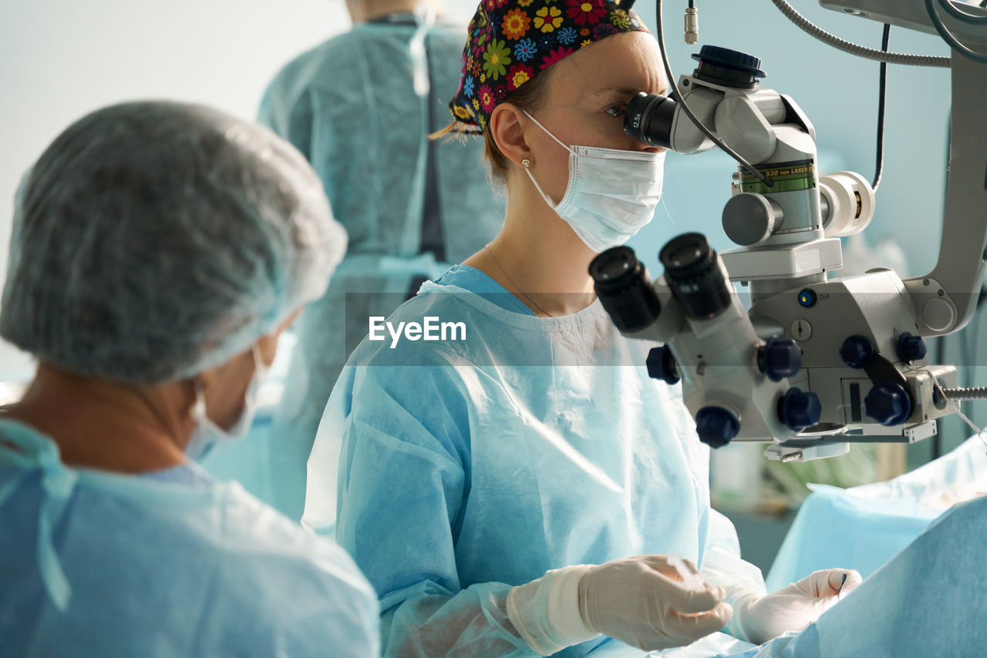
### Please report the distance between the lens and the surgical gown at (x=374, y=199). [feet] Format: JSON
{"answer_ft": 6.9}

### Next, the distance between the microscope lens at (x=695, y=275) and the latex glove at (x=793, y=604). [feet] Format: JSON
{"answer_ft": 1.5}

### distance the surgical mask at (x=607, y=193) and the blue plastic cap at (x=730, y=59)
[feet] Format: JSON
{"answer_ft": 0.8}

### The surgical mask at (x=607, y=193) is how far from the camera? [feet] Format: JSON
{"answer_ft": 4.3}

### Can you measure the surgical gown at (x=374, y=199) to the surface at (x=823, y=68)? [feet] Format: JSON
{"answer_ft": 3.3}

